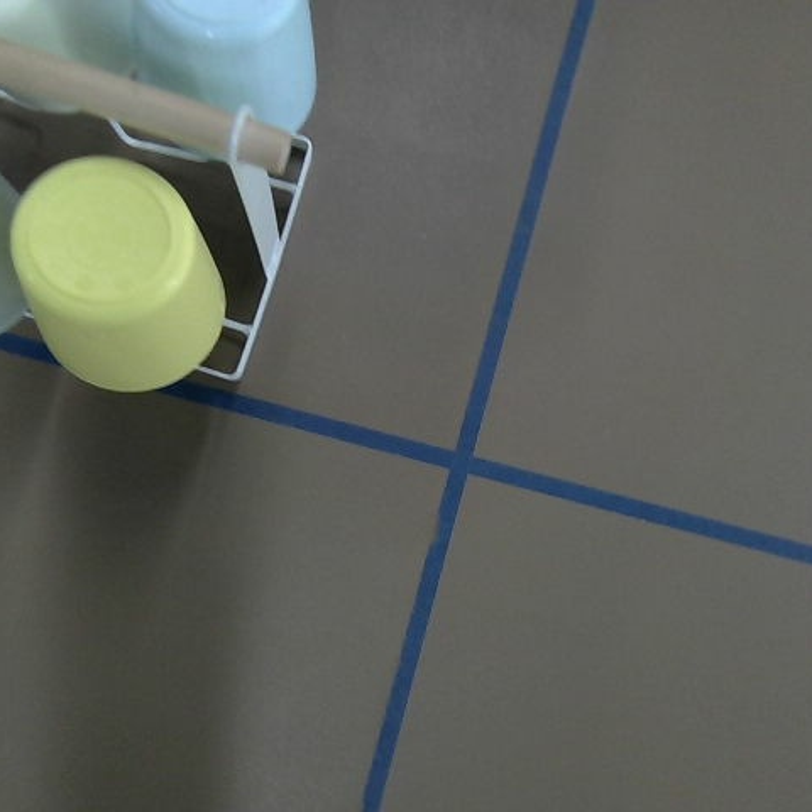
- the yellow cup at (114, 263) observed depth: 24.8 cm
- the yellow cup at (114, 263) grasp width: 5.8 cm
